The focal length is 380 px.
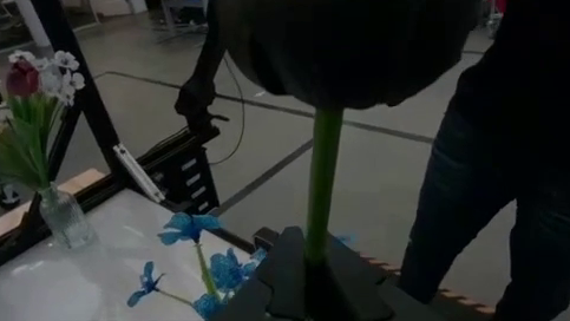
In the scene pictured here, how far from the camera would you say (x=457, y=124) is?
0.739m

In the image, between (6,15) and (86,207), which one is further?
(6,15)

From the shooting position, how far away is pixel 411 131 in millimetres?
2549

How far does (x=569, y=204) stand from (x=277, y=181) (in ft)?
5.536

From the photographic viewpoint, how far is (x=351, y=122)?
109.90 inches

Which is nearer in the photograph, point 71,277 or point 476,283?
point 71,277

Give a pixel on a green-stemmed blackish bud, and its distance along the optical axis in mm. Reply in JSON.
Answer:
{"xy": [352, 28], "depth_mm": 61}

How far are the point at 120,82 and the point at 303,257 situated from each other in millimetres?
4783

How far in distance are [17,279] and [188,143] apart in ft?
1.540

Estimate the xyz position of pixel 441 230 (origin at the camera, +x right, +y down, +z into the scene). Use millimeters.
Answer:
(364, 163, 884)

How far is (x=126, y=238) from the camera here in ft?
2.300

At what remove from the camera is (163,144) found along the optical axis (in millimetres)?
983

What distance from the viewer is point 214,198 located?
103.7cm

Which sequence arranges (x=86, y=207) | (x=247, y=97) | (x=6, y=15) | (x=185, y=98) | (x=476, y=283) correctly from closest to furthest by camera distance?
1. (x=86, y=207)
2. (x=185, y=98)
3. (x=476, y=283)
4. (x=247, y=97)
5. (x=6, y=15)

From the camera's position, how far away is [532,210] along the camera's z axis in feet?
2.338

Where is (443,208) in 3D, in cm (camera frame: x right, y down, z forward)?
(34.9, 10.6, 84.4)

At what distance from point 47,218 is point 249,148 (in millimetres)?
2016

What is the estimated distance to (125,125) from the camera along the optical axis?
10.775ft
